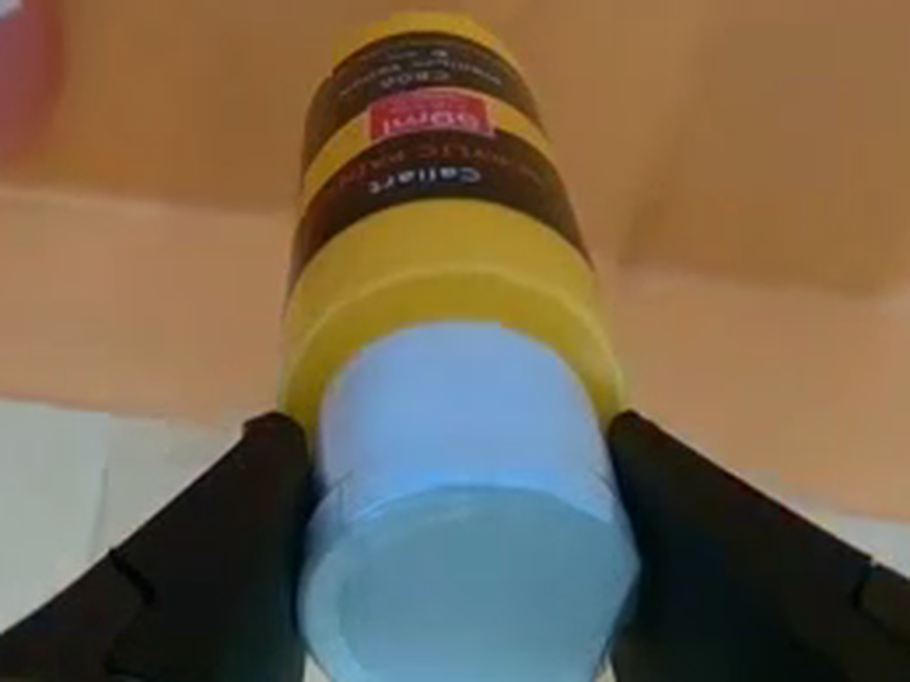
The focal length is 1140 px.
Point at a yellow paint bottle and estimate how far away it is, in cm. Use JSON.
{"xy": [453, 396], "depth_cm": 9.3}
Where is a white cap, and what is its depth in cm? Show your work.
Pixel: (467, 575)
Edges: (313, 522), (624, 522)
Apparent span = 624 - 313 = 311 px
Real span ~ 2.4 cm
Depth = focal length * real span / apparent span = 1140 * 2.4 / 311 = 8.8 cm
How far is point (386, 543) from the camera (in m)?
0.09
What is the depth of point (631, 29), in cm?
20.1
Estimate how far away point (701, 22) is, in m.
0.20
